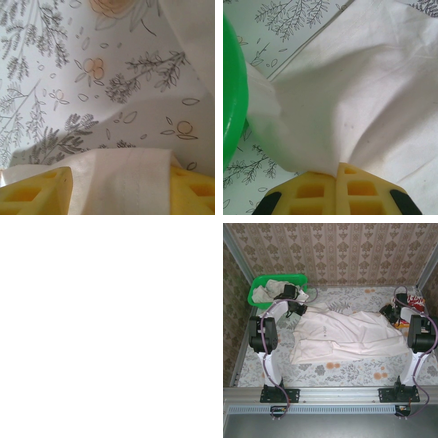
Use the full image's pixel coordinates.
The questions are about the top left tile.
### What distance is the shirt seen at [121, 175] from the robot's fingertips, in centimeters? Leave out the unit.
0.5

